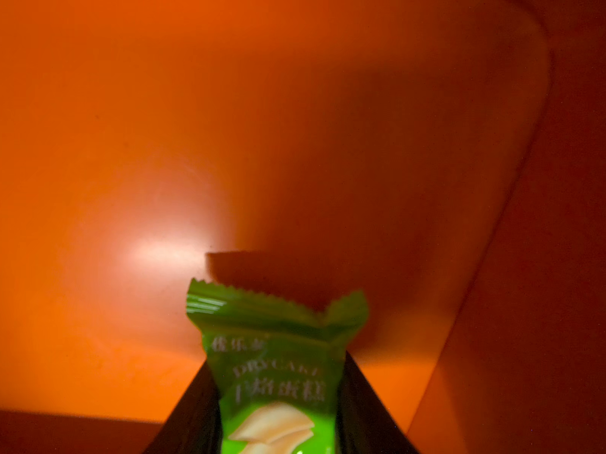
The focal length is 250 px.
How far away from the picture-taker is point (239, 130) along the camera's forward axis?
0.07m

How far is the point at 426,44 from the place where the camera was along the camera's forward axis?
0.06 meters

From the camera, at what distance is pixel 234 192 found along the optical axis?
72 millimetres

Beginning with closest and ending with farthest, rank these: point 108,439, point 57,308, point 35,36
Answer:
point 35,36 → point 57,308 → point 108,439

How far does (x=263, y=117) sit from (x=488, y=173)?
64mm

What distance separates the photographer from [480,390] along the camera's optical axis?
8.6 cm

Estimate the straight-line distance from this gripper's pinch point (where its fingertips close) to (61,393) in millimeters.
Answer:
91

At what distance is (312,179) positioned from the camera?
0.07 m

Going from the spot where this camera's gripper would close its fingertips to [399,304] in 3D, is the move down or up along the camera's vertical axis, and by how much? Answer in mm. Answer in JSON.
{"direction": "up", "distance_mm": 24}

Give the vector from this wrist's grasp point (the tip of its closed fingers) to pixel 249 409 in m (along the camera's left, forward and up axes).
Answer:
(0.006, -0.024, 0.001)

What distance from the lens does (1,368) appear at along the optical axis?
8.9cm

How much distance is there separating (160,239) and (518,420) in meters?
0.11

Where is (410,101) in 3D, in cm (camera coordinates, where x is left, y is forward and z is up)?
(-2.7, 6.8, 3.0)

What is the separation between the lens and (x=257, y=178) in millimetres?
71

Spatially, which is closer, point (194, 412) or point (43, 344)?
point (194, 412)

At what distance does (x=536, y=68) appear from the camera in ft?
0.23

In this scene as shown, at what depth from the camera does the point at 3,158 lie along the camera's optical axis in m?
0.06

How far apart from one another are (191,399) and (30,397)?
0.313ft

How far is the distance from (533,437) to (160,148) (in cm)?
11.8

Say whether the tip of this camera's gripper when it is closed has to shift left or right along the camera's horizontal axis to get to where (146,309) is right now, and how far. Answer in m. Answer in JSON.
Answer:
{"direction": "left", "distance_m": 0.045}

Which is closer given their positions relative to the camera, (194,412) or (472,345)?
(194,412)

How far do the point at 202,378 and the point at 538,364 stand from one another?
86 mm

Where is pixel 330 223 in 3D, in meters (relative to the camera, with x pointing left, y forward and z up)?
(-0.008, 0.079, 0.001)

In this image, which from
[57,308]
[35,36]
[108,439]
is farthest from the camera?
[108,439]

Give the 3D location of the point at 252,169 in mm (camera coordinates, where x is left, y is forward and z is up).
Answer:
(15, 70, 15)
